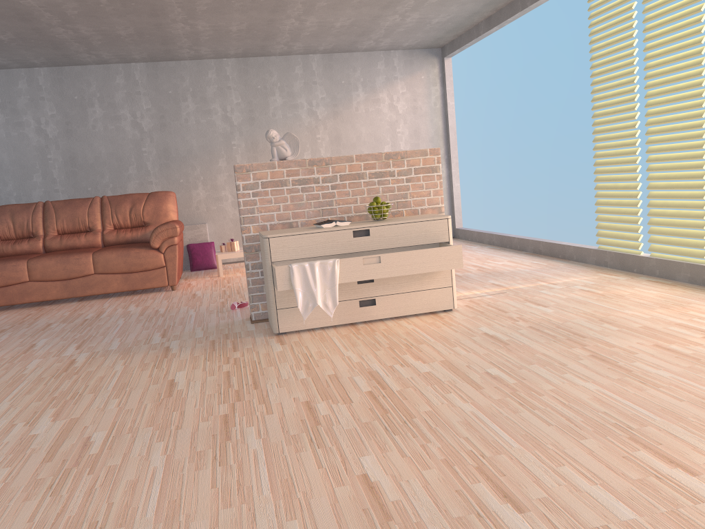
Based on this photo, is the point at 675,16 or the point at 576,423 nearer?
the point at 576,423

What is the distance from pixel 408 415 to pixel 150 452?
3.07ft

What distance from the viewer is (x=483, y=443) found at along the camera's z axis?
6.54 ft

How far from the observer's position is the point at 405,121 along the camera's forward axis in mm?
7891

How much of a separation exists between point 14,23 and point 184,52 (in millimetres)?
1935

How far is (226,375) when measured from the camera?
2.99 meters

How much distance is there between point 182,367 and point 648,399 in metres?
2.20

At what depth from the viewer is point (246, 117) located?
747 cm

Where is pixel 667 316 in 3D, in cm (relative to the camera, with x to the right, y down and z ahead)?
(172, 28, 333)

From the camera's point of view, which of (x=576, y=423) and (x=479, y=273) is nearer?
(x=576, y=423)

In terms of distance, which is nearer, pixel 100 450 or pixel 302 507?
pixel 302 507

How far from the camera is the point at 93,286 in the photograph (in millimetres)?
5663

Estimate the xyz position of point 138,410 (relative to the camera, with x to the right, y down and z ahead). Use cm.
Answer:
(-91, 62, 260)

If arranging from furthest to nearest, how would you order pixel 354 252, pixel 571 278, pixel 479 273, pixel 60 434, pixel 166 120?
pixel 166 120, pixel 479 273, pixel 571 278, pixel 354 252, pixel 60 434

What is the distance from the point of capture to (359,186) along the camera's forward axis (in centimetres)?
414

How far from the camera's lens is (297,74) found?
297 inches

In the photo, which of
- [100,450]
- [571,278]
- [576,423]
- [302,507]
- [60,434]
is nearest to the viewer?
[302,507]

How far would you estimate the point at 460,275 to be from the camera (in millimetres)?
5245

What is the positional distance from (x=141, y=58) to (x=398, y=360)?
5.50 m

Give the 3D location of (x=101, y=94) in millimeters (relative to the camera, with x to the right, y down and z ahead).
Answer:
(-2915, -1972, 7093)

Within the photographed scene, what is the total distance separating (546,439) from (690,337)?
53.8 inches

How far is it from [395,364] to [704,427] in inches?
52.3

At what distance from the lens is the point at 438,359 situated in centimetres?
294
